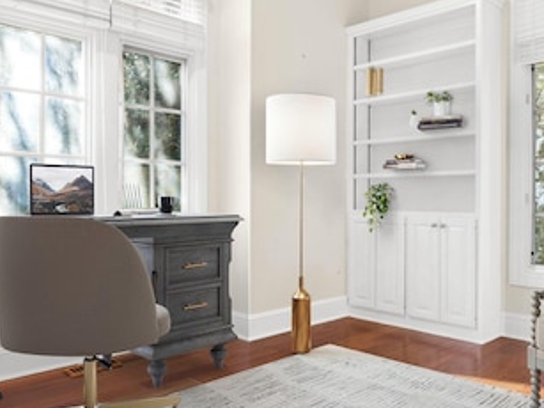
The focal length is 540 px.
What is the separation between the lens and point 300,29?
4268mm

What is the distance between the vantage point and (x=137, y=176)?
12.5 ft

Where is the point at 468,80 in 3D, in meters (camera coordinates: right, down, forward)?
(1.52, -0.95, 4.03)

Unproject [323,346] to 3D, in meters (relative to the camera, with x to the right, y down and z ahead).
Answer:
(0.37, 0.98, 3.68)

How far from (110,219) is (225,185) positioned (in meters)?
1.45

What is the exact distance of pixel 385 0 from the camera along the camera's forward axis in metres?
4.70

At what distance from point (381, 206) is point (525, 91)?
53.8 inches

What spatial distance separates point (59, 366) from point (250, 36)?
8.24ft

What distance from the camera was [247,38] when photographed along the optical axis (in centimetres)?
395

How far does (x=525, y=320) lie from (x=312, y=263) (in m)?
1.66

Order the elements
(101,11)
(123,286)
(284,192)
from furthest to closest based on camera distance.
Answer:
(284,192)
(101,11)
(123,286)

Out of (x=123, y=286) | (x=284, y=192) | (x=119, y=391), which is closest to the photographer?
(x=123, y=286)

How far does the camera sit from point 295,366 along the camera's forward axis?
324 cm

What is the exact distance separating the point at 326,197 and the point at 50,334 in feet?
9.28

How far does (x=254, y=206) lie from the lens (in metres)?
3.97

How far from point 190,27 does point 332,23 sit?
1246mm

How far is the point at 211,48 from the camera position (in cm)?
413

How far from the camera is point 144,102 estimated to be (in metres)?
3.85

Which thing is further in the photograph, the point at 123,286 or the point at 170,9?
the point at 170,9

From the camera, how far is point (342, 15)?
462cm

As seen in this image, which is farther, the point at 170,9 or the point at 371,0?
the point at 371,0

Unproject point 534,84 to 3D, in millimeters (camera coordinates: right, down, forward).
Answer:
(1911, -869, 3749)

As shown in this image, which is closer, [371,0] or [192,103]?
[192,103]
